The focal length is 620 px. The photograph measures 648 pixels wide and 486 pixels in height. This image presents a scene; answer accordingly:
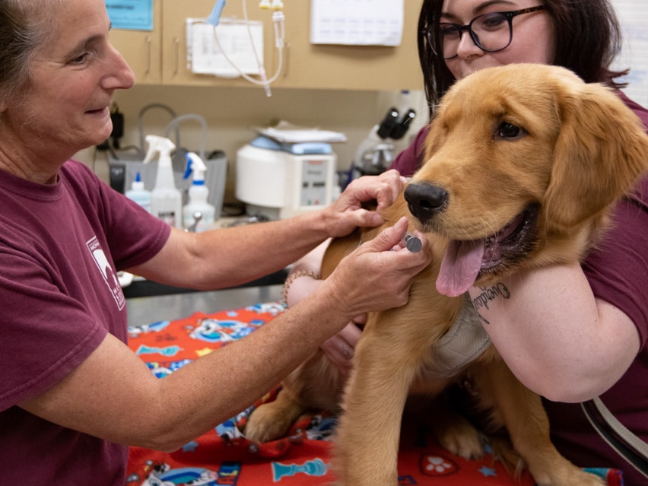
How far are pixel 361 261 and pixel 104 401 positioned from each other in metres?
0.47

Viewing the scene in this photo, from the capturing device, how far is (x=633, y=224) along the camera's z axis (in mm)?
1044

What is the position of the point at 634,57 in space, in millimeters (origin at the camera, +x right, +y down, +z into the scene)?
(1429, -860, 2912)

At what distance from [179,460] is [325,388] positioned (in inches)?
15.5

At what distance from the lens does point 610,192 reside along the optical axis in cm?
93

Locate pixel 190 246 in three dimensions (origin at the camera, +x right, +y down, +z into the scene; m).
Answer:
(-0.35, 0.01, 1.61)

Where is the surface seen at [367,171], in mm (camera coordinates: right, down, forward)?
(209, -349, 3011)

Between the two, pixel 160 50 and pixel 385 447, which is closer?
pixel 385 447

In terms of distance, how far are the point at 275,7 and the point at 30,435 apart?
1.98m

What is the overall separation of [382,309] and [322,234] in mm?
439

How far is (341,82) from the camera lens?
285cm

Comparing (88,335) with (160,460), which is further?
(160,460)

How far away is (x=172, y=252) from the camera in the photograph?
1566 millimetres

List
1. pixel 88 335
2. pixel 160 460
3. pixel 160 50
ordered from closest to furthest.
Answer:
pixel 88 335 → pixel 160 460 → pixel 160 50

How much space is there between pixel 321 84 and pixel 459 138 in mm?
1898

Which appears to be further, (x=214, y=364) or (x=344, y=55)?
(x=344, y=55)

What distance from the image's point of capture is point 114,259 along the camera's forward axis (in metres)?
1.52

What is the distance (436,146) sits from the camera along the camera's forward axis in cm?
111

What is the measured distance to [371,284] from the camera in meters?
1.06

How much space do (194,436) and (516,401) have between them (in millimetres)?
651

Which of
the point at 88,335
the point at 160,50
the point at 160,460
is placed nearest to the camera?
the point at 88,335

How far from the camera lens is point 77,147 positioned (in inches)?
43.6

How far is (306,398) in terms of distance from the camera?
4.94 feet
